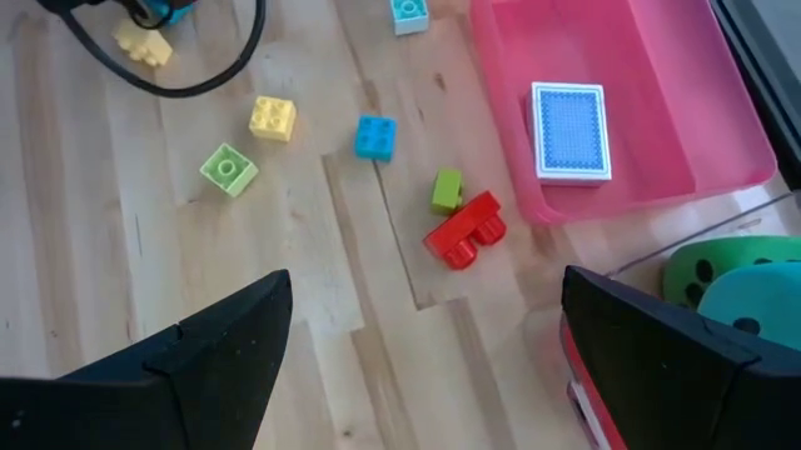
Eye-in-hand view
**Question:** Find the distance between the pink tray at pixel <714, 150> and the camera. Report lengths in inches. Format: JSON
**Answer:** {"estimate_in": 13.8}

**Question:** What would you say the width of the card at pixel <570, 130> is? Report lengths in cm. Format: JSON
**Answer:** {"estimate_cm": 6.3}

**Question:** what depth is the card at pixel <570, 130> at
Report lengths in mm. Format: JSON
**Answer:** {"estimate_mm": 355}

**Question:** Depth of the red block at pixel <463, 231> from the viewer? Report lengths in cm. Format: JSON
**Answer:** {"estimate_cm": 32.0}

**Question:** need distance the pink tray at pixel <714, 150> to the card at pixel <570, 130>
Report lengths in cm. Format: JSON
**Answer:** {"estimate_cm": 12.5}

